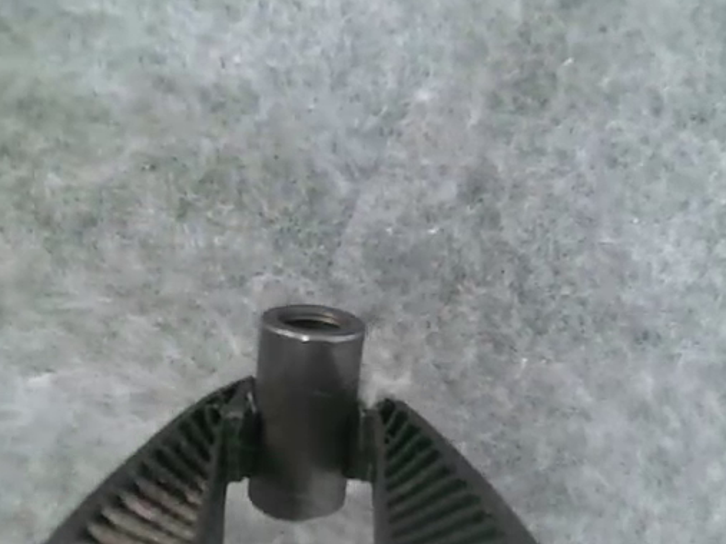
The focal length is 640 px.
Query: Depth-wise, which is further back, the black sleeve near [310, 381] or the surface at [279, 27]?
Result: surface at [279, 27]
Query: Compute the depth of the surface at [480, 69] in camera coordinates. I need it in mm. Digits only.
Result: 151
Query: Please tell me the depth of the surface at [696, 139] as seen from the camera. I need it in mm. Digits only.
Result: 160
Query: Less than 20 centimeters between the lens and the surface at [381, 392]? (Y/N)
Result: Y
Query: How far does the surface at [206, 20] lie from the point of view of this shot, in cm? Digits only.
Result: 14.2
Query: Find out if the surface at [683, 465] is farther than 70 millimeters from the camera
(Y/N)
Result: Y
